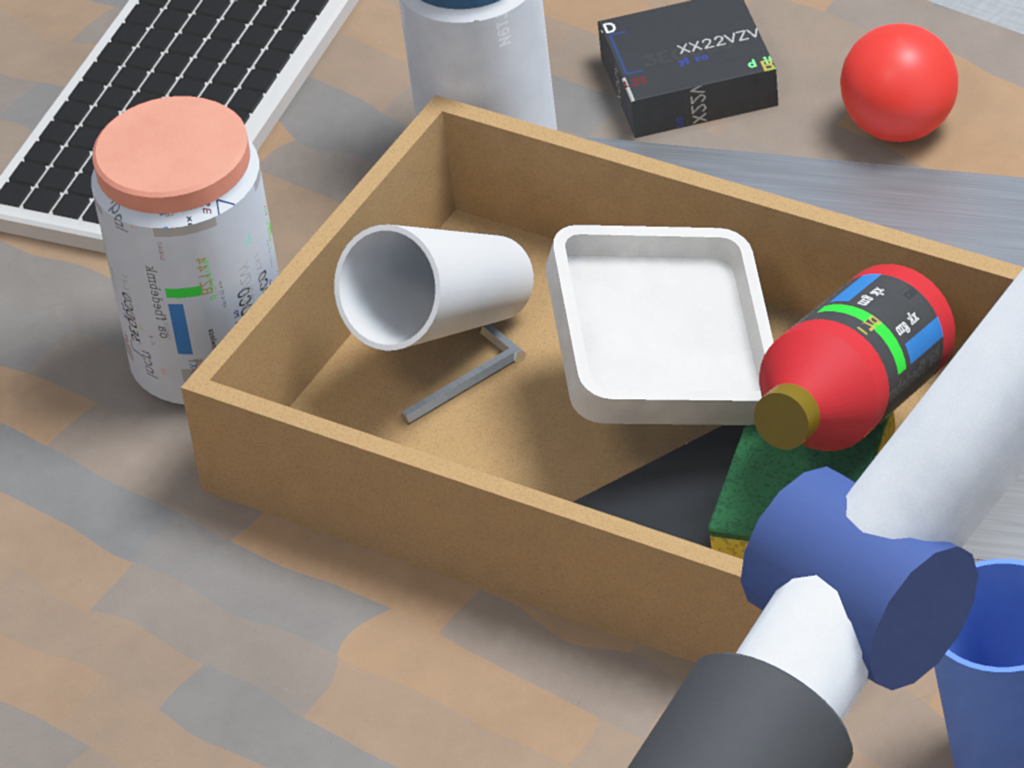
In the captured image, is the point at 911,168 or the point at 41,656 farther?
the point at 911,168

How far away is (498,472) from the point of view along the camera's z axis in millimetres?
2176

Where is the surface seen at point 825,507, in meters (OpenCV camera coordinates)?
(0.129, 0.051, 1.698)

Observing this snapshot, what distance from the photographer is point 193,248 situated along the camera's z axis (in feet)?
7.079

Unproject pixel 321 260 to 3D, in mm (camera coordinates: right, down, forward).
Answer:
(-102, -66, 2213)

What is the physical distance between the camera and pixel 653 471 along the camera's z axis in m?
2.154

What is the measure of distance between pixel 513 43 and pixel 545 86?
0.051m

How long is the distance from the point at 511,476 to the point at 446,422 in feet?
0.186

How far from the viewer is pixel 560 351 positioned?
7.351ft

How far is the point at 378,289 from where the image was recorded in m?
2.206

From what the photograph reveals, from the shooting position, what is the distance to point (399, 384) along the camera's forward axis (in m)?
2.233

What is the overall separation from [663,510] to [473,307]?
15.5 cm

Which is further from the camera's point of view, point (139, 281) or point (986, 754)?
point (139, 281)

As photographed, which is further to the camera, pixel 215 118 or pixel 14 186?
pixel 14 186

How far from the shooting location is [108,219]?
2164 millimetres

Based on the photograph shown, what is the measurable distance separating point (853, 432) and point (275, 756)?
0.329 meters

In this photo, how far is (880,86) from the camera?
2.303 meters
